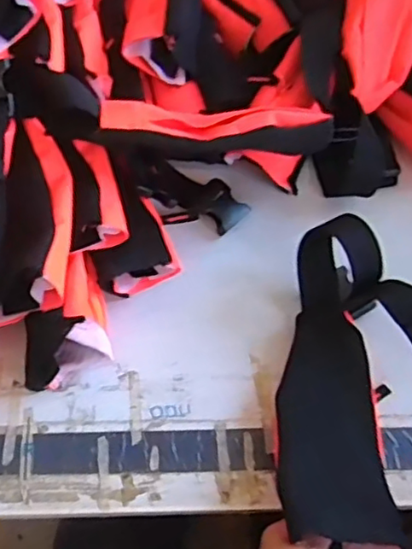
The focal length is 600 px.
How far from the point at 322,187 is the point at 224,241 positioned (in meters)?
0.133

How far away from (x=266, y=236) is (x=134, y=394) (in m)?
0.232

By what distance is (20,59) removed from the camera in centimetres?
58.9

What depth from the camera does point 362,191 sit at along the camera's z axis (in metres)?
0.679

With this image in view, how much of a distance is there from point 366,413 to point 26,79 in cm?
45.2

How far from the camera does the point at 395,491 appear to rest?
0.538 metres

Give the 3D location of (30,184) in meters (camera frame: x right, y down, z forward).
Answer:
(-0.170, -0.086, 0.567)

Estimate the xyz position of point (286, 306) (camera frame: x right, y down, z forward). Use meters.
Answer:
(0.078, 0.035, 0.628)

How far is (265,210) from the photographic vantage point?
686 mm

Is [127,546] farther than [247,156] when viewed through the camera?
No

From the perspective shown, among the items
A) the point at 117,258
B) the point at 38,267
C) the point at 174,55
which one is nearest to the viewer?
the point at 38,267

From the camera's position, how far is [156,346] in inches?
23.61

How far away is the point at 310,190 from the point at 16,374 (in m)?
0.388

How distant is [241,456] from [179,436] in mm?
59

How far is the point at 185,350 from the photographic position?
600 mm

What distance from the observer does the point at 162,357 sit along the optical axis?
59.4 centimetres

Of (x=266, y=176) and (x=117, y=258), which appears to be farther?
(x=266, y=176)

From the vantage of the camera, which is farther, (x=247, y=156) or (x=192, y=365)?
(x=247, y=156)

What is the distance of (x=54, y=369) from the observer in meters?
0.538

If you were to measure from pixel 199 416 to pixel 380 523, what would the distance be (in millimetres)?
173

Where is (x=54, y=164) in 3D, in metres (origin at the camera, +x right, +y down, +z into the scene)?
(-0.148, -0.106, 0.574)

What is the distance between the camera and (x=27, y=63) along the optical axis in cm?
58.7

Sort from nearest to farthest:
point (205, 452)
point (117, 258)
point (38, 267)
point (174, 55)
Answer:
point (38, 267) < point (205, 452) < point (117, 258) < point (174, 55)
